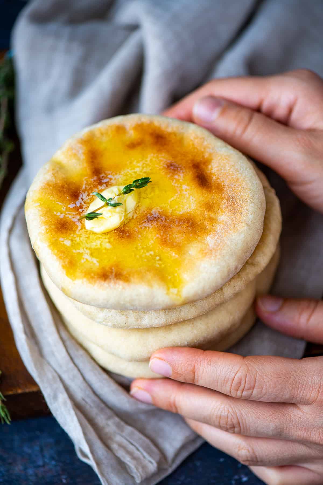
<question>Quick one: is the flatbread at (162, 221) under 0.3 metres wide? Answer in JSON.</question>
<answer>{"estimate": true}</answer>
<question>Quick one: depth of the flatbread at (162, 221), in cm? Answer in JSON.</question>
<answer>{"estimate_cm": 33.7}</answer>
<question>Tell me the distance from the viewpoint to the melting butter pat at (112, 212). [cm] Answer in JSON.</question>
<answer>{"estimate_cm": 33.1}</answer>
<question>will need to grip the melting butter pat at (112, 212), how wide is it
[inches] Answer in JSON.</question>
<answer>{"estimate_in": 0.8}</answer>
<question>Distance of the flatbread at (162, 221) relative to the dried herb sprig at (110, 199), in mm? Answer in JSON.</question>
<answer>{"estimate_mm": 29}</answer>
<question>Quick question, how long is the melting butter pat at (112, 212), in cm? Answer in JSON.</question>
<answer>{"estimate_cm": 3.1}</answer>
